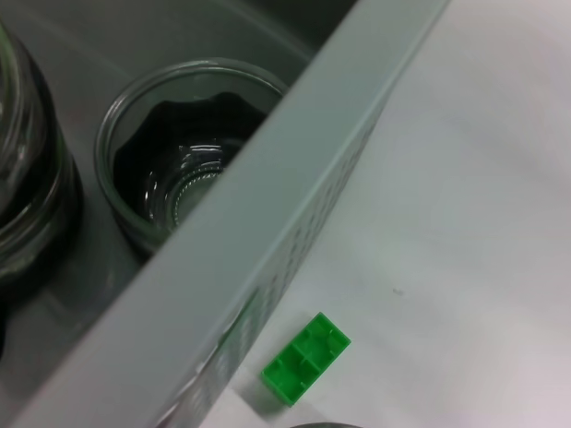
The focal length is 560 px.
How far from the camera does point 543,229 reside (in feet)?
0.82

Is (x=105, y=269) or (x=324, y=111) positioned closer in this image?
(x=324, y=111)

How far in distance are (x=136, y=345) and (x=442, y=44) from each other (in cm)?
27.1

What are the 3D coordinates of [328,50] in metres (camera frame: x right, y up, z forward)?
(0.006, 0.021, 0.073)

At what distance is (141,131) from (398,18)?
0.477 feet

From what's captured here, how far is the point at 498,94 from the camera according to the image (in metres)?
0.28

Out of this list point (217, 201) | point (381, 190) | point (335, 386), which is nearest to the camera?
point (217, 201)

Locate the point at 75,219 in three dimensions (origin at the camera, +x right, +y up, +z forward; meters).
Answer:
(-0.079, -0.002, 0.212)

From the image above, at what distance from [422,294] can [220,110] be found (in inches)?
4.30

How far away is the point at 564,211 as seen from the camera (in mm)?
254

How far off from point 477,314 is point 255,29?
0.17m

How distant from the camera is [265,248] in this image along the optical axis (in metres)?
0.06

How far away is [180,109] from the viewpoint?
212 mm

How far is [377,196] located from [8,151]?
15.1 cm

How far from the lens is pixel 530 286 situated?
0.24 metres

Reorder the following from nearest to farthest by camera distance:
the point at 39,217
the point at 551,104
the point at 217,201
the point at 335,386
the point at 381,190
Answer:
the point at 217,201, the point at 39,217, the point at 335,386, the point at 381,190, the point at 551,104

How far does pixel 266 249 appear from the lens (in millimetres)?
60

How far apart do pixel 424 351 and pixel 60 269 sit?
5.64 inches

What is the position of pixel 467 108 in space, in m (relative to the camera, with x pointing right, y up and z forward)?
(0.087, 0.051, 0.273)

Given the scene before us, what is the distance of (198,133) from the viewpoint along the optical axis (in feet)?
0.73

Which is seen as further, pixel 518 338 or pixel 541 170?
pixel 541 170

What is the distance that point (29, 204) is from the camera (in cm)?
16.7

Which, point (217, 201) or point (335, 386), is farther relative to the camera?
point (335, 386)
